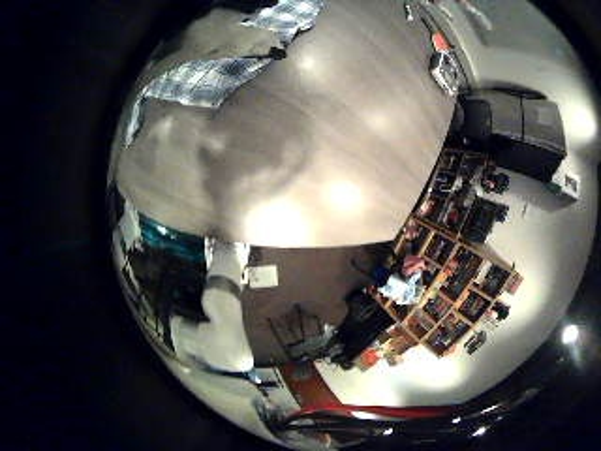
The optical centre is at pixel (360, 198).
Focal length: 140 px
Q: Guess how far point (x=400, y=239) is from the lens. Answer in meters.
A: 1.88
Q: How far away from the viewer does point (x=369, y=76) sit in meters?
A: 0.29
Q: Range to point (x=382, y=245) in meters?
A: 1.88
Q: Is point (x=265, y=87) or is point (x=367, y=279) the farther one from the camera?
A: point (x=367, y=279)
Q: Need depth of point (x=449, y=230) from the camera. Answer in meters.
A: 1.71
